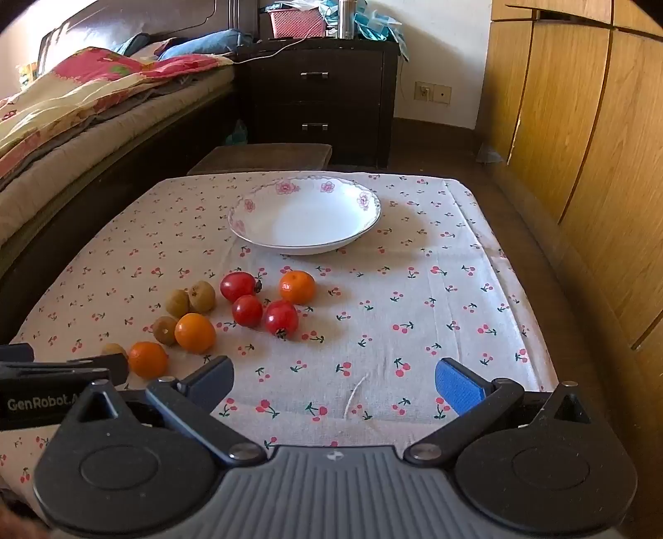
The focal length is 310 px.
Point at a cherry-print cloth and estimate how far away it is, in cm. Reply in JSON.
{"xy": [427, 287], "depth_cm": 30.8}
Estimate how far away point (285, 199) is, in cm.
42.0
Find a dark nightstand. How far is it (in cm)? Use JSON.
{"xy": [325, 90], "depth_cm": 91.2}
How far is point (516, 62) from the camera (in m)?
0.756
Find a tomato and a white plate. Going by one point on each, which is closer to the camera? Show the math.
Tomato: at (281, 322), depth ≈ 25.1 cm
White plate: at (314, 214), depth ≈ 40.1 cm
Comparison: 25.1 < 40.1
Answer: tomato
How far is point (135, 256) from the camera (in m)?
0.343
